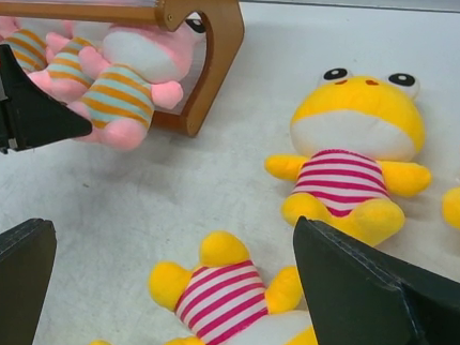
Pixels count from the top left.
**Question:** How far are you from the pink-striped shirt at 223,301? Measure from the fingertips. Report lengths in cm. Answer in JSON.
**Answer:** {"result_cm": 22.2}

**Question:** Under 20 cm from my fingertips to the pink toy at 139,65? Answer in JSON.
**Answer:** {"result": false}

